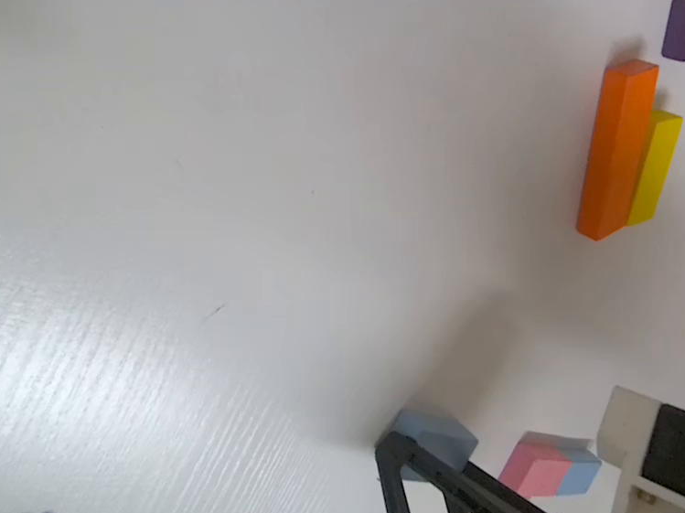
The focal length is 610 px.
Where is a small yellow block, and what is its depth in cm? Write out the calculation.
Pixel: (667, 126)
Edge pixels: (643, 221), (668, 113)
Size in the image = √((668 - 643)² + (221 - 113)²) = 111 px
Real size ≈ 6.1 cm
Distance = focal length · real size / size in the image = 610 · 6.1 / 111 = 33.5 cm
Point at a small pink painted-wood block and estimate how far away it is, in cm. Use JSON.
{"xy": [533, 473], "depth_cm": 40.0}
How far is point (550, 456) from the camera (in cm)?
41.3
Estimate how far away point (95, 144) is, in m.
0.17
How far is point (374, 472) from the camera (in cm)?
31.2
